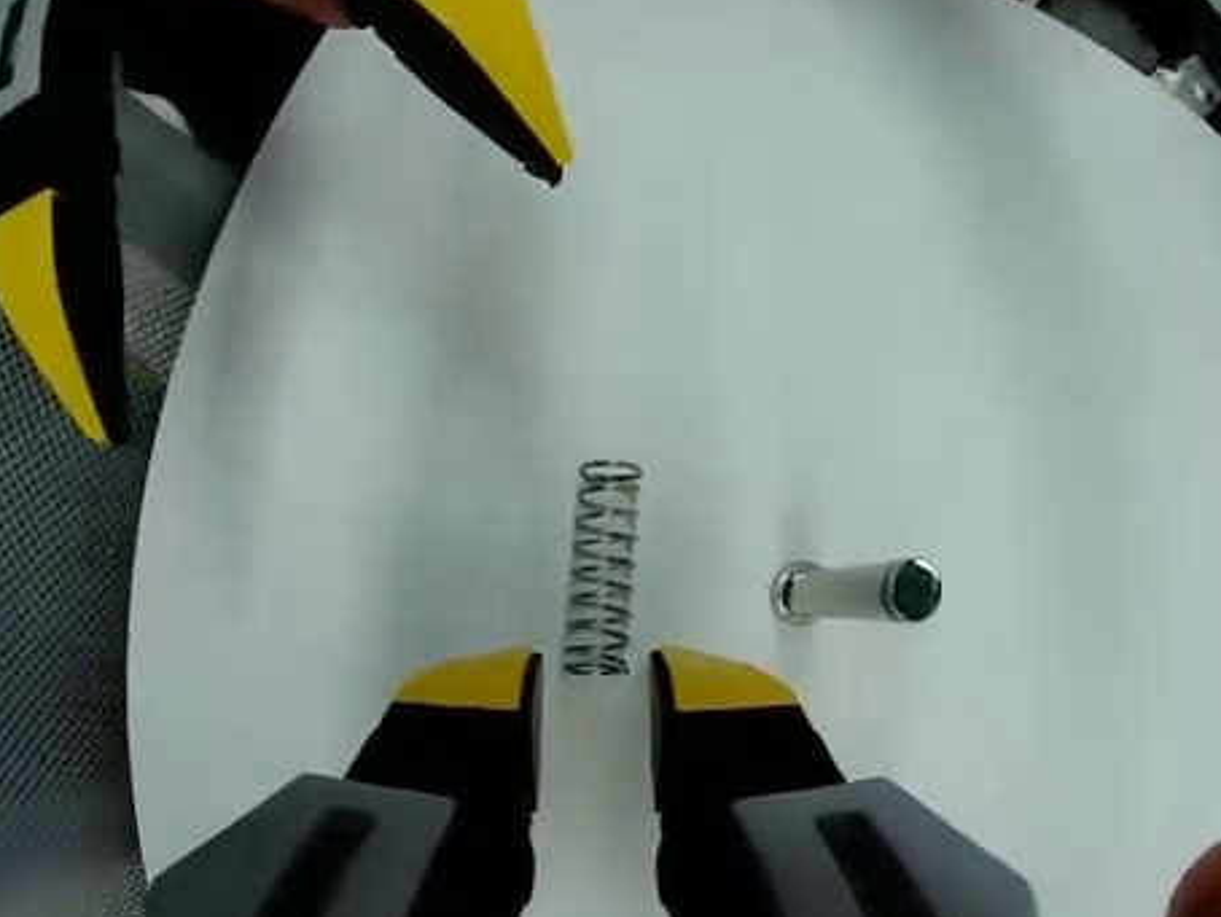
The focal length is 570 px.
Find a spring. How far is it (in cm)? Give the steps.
Location: (603, 525)
Opposite edges: (594, 672), (609, 460)
Apparent size = √((609 − 594)² + (672 − 460)²) = 213 px
Real size ≈ 5.2 cm
Depth = focal length × real size ÷ apparent size = 570 × 5.2 ÷ 213 = 13.9 cm
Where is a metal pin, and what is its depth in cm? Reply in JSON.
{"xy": [904, 590], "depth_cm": 7.8}
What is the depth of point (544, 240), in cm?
16.5
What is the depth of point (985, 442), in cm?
14.4
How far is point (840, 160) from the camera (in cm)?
17.8
